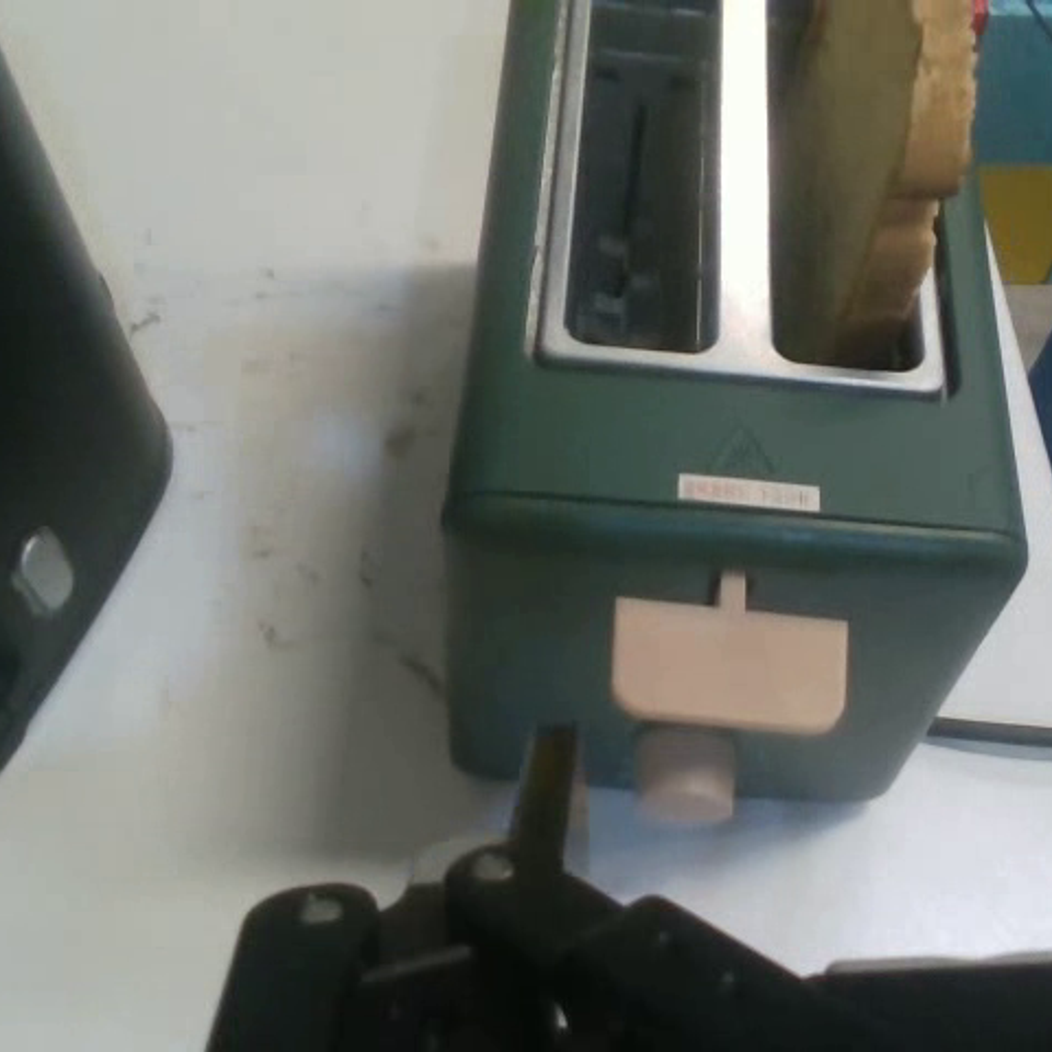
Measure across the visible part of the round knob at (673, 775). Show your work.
Physical size ≈ 2.4 cm
Edges: (636, 775), (735, 775)
Size in pixels = 735 − 636 = 99 px
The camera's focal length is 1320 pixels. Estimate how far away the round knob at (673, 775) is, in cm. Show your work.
Distance from the camera = focal length × physical size / size in pixels = 1320 × 2.4 / 99 = 32.0 cm
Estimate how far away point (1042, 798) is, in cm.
42.1
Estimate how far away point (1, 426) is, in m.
0.344
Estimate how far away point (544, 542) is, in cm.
28.0
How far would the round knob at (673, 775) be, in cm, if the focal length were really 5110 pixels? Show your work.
Distance from the camera = focal length × physical size / size in pixels = 5110 × 2.4 / 99 = 123.9 cm
